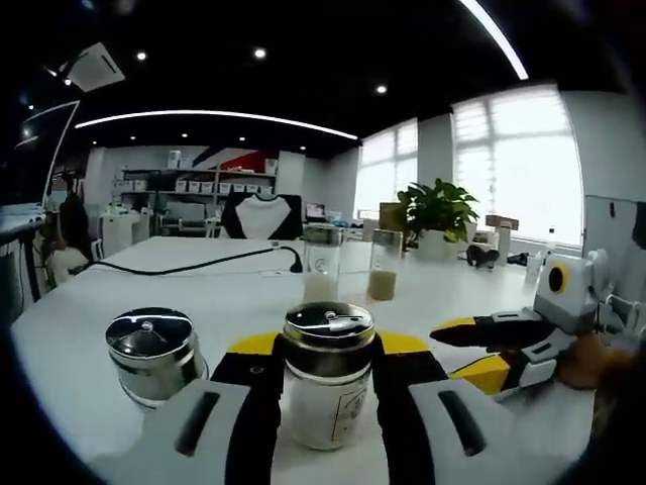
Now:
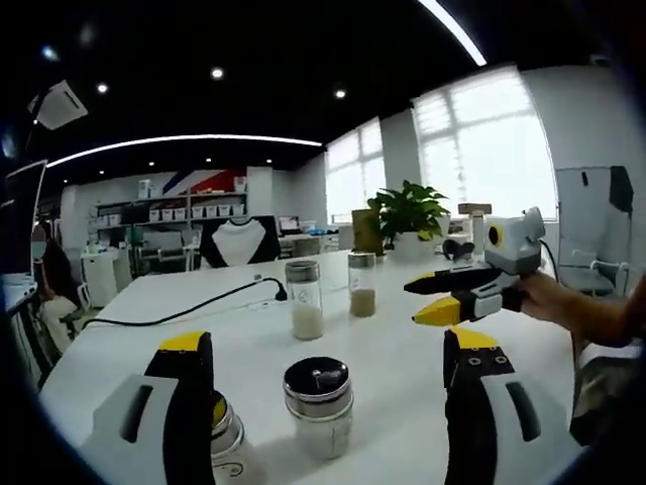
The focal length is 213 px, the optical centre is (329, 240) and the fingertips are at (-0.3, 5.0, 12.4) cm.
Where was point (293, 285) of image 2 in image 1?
[311, 249]
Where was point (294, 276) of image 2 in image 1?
[314, 236]
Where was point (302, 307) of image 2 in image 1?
[317, 278]
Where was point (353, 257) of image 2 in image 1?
[379, 232]
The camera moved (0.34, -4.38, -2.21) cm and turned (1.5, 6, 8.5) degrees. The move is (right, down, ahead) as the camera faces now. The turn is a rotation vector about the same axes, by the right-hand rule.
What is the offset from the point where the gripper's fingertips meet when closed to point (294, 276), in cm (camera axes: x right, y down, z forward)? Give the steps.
In image 1: (314, 236)
Lens distortion: small
With the camera's turn undone = (314, 236) rotated by (-1.5, -6, -8.5) degrees = (291, 246)
Disparity in y = 246 - 276 = -30 px
Pixels from centre = 246 - 240 = 6 px
Depth = (focal length × move down - pixels from centre × move ahead) / disparity = (213 × (-4.38) - 6 × (-2.21)) / (-30) = (-932.94 - (-13.26)) / (-30) = -919.68 / (-30) = 30.7 cm
Right of the camera ≈ -5.2 cm
Down from the camera ≈ 5.3 cm
From the fingertips = (right, down, depth) - fingertips = (-5.2, 5.3, 30.7) - (-0.3, 5.0, 12.4) = (-4.9, 0.3, 18.3) cm
Between the fingers? no
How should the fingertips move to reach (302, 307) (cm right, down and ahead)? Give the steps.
In image 1: (317, 278)
Lens distortion: too large to triangulate
Estimated depth ≈ 30.7 cm
Right of the camera ≈ -4.1 cm
Down from the camera ≈ 10.1 cm
From the fingertips = (right, down, depth) - fingertips = (-4.1, 10.1, 30.7) - (-0.3, 5.0, 12.4) = (-3.8, 5.1, 18.3) cm
Between the fingers? no
